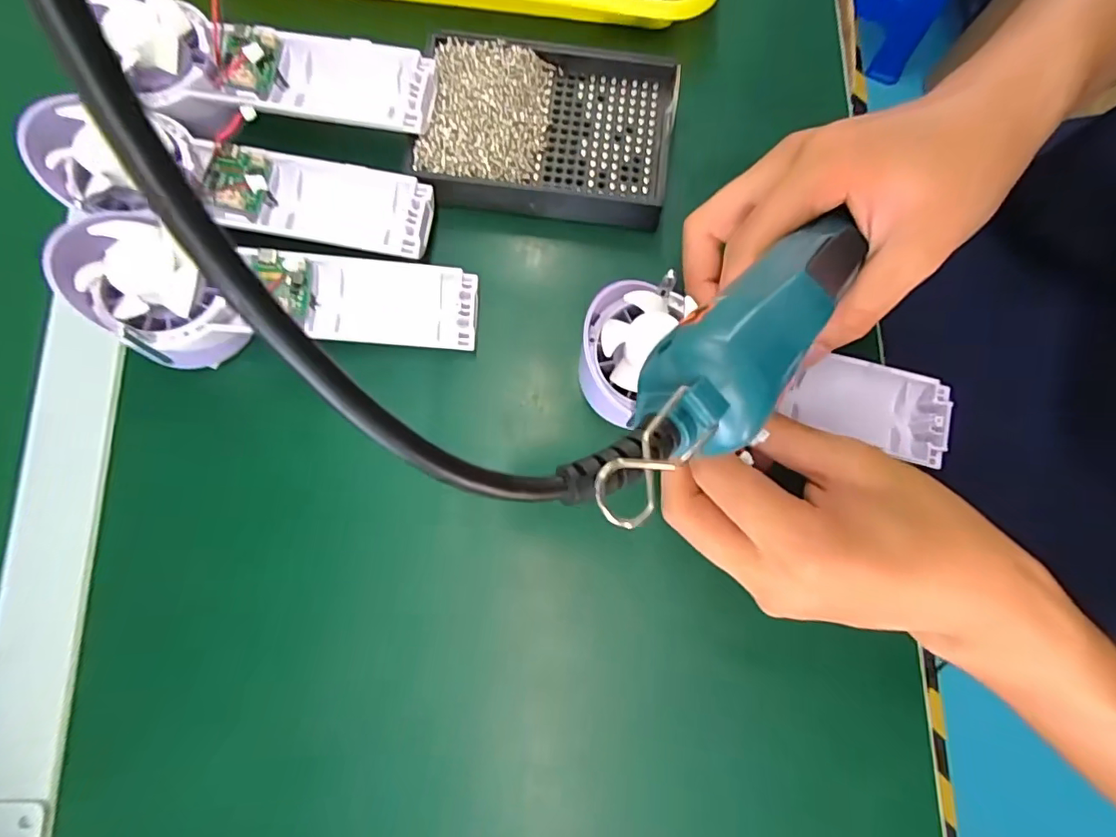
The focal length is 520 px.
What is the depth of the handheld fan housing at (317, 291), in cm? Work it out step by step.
Edges: (41, 268), (476, 346)
Physical span ~ 20.6 cm
Apparent span = sqrt((476 - 41)**2 + (346 - 268)**2) = 442 px
Depth = focal length * physical span / apparent span = 520 * 20.6 / 442 = 24.2 cm
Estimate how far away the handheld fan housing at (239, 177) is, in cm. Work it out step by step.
Edges: (15, 138), (429, 231)
Physical span ~ 20.4 cm
Apparent span = sqrt((429 - 15)**2 + (231 - 138)**2) = 424 px
Depth = focal length * physical span / apparent span = 520 * 20.4 / 424 = 25.0 cm
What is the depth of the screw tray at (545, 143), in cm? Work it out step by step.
Edges: (415, 140), (668, 173)
Physical span ~ 13.8 cm
Apparent span = sqrt((668 - 415)**2 + (173 - 140)**2) = 255 px
Depth = focal length * physical span / apparent span = 520 * 13.8 / 255 = 28.1 cm
